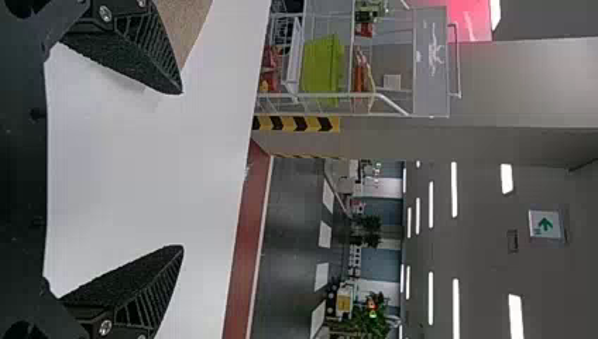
How far does the camera sit from the surface at [481, 79]? In feet, please. Round it. Spell it out.

Seven feet

How far away from the viewer does the surface at [260, 149] sit? In feet, please. Round it. Spell it out.

Ten feet

Distance from camera to the surface at [175, 240]: does it exceed 0.58 feet? (Y/N)

Y

From where this photo was taken, how far away is the surface at [567, 318]? In feet, please. Round it. Spell it out.

Eight feet

Which is the closer of the two, the surface at [509, 147] or the surface at [74, 109]?

The surface at [74, 109]

